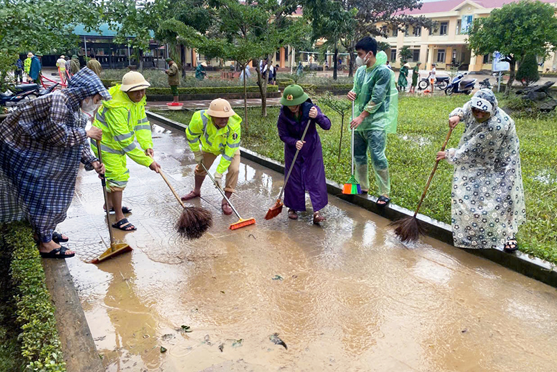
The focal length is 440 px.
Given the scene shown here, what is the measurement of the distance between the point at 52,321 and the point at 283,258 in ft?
6.86

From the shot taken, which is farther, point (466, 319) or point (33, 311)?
point (466, 319)

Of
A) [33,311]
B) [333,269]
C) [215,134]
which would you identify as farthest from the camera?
[215,134]

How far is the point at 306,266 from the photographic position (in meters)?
4.05

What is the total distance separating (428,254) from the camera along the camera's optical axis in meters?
4.32

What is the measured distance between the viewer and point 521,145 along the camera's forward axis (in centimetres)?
813

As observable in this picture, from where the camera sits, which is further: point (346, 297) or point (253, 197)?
point (253, 197)

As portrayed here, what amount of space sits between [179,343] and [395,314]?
159 cm

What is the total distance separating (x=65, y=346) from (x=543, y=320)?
3.28 meters

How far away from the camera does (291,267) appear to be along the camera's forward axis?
4039 mm

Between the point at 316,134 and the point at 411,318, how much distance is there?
7.63 ft

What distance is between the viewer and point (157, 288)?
364 centimetres

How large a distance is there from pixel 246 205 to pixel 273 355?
2908 mm

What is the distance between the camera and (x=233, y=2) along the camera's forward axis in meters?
9.64

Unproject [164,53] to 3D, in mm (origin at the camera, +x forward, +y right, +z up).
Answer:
(31719, -8120, 9461)

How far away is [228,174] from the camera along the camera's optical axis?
17.8 feet

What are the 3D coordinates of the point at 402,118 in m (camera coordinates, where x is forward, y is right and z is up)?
(11.55, 3.23, 1.76)

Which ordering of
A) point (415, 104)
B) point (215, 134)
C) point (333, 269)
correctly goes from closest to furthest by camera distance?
point (333, 269)
point (215, 134)
point (415, 104)

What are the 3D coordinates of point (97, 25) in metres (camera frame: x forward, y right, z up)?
(4.59, -1.86, 1.66)

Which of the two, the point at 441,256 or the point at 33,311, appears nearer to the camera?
the point at 33,311

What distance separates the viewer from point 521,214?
4.01 meters

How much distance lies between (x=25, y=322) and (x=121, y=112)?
237cm

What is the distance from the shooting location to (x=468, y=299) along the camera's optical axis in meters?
3.54
